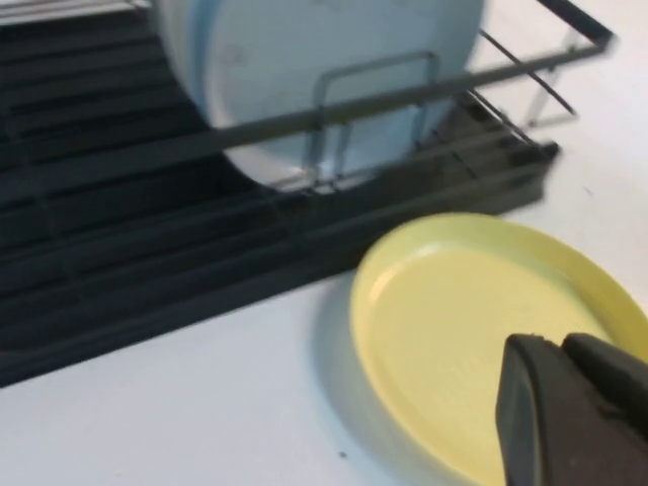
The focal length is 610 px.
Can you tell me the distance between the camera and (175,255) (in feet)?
1.25

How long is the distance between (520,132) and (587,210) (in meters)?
0.09

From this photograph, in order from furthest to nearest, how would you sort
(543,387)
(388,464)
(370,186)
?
1. (370,186)
2. (388,464)
3. (543,387)

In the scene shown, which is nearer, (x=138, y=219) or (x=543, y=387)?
(x=543, y=387)

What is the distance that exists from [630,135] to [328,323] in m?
0.32

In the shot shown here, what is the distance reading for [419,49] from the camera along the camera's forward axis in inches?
15.02

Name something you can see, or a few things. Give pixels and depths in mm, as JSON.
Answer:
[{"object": "rack", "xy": [123, 294], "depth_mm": 355}, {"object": "plate", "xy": [456, 305], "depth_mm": 380}]

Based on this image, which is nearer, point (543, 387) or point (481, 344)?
point (543, 387)

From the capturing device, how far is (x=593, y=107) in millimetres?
539

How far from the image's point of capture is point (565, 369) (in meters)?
0.10

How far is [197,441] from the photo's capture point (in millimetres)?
326

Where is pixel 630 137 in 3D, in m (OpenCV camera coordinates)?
(0.251, -0.092, 0.513)

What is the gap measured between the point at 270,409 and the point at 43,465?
0.12 metres

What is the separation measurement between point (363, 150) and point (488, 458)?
0.693ft

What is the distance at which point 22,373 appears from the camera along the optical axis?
336mm

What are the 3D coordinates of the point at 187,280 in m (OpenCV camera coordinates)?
(-0.083, 0.019, 0.368)

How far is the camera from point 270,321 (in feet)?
1.22

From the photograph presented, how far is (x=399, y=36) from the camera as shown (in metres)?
0.37
